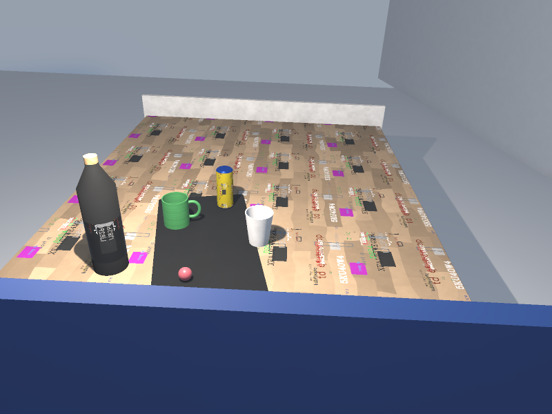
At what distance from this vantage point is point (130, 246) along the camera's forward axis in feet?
3.944

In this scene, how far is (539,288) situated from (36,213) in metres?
2.778

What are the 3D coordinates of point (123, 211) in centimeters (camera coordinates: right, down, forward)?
(-48.7, 1.4, 136.5)

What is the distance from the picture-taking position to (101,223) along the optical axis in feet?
3.324

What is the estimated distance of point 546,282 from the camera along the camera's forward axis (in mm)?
2150

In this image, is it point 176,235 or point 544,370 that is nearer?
point 544,370

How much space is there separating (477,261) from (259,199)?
1431 millimetres

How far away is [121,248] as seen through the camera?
42.51 inches

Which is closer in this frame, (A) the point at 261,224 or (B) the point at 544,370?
(B) the point at 544,370

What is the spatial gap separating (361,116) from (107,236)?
1.487 m

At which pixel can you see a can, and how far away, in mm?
[224, 186], 1357 mm

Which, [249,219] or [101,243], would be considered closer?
[101,243]

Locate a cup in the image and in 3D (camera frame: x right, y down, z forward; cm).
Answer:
(259, 226), at (-4.6, 5.4, 117.7)

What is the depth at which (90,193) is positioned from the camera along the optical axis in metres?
0.973

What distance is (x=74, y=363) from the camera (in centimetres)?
29.7

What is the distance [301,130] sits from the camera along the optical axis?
207.3 cm

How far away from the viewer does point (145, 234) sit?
4.128 feet

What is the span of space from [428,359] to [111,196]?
87.8 cm

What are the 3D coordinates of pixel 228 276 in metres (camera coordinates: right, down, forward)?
(-0.122, 0.179, 1.105)

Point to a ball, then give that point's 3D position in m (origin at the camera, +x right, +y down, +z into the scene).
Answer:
(185,273), at (-0.225, 0.165, 1.064)

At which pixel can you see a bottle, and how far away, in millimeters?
(101, 219), 1009 millimeters
